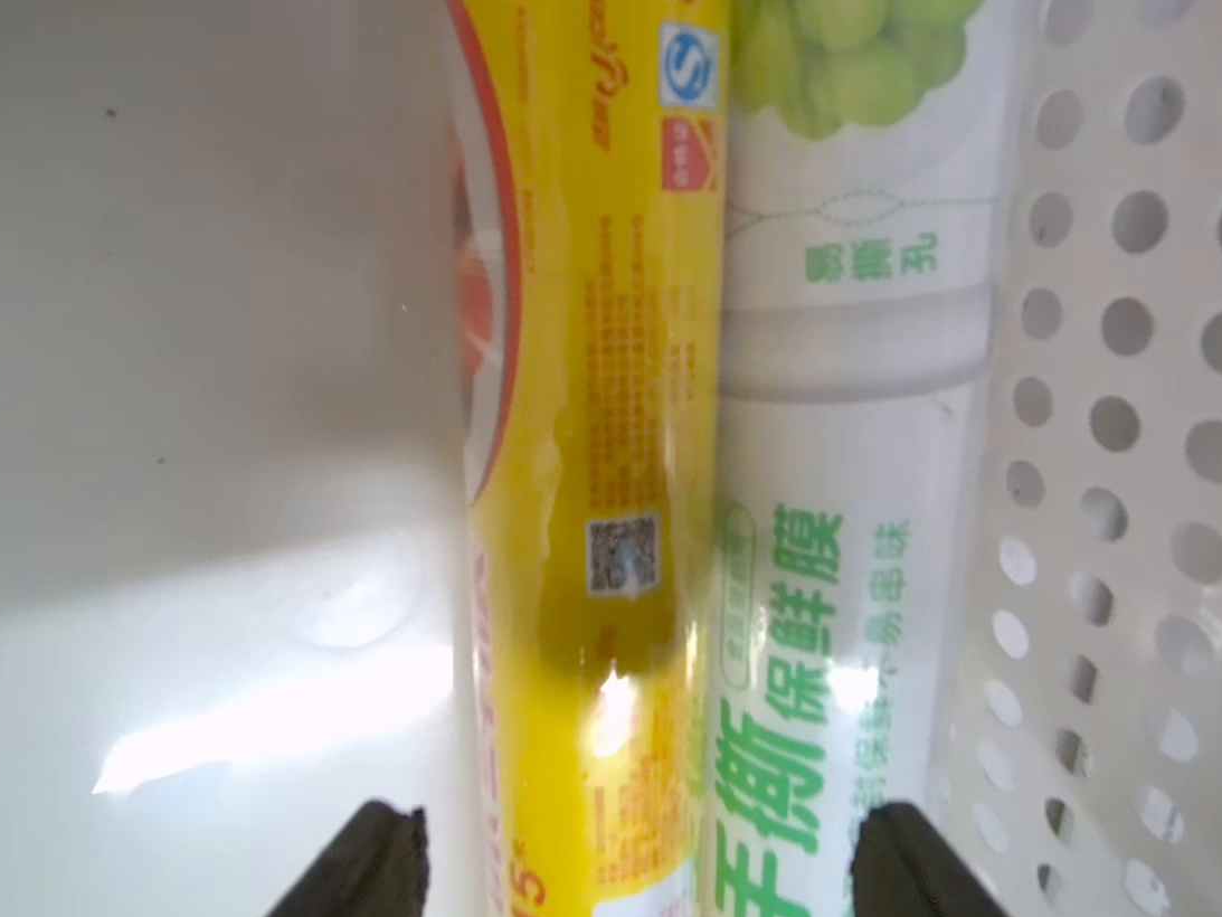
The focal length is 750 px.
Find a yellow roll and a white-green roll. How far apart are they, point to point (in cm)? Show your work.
Yellow roll: pixel (595, 331), depth ≈ 9.8 cm
White-green roll: pixel (846, 305), depth ≈ 11.1 cm
Gap across the image ≈ 3.7 cm
Depth gap = 11.1 - 9.8 = 1.3 cm
Distance = √(gap across the image² + depth gap²) = √(3.7² + 1.3²) = 3.9 cm
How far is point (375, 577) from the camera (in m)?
0.14
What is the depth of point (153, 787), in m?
0.13
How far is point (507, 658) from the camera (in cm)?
11.2
